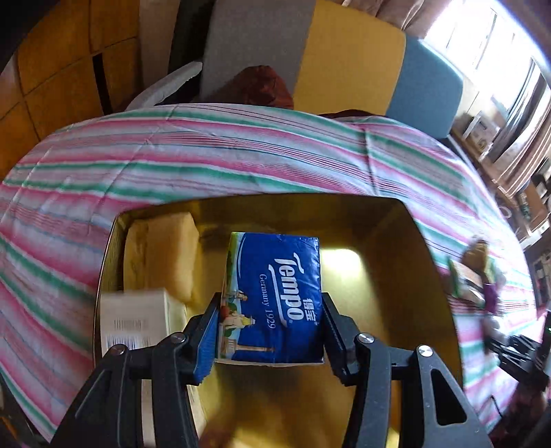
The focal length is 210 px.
Prompt: Is the blue tissue pack seen at (270, 304)'s width bigger than 3 cm?
Response: yes

Prompt: Work out whether the gold-lined tray seen at (379, 276) or the blue tissue pack seen at (270, 304) is the more distant one.
Response: The gold-lined tray is deeper.

